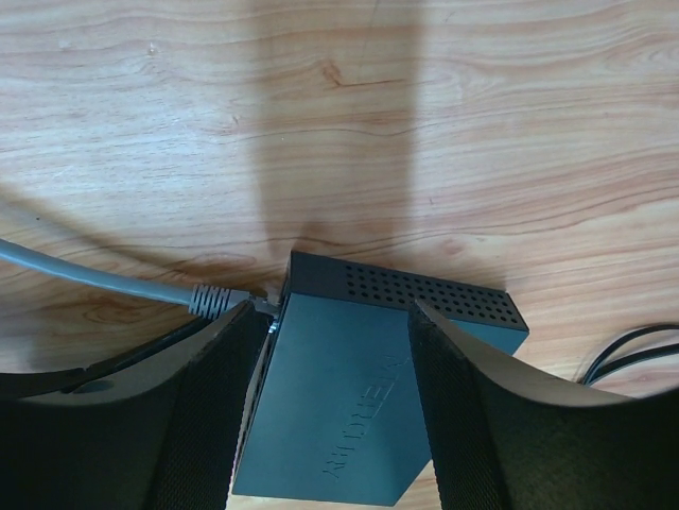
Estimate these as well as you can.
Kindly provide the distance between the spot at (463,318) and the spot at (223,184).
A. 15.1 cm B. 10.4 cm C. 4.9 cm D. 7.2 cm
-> B
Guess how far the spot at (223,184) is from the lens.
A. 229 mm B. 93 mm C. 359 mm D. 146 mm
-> D
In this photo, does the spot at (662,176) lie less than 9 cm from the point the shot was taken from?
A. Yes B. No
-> B
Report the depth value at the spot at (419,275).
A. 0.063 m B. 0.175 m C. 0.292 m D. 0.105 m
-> B
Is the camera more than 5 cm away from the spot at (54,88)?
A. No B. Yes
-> B
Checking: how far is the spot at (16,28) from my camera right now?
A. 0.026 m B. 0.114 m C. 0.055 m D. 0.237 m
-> B
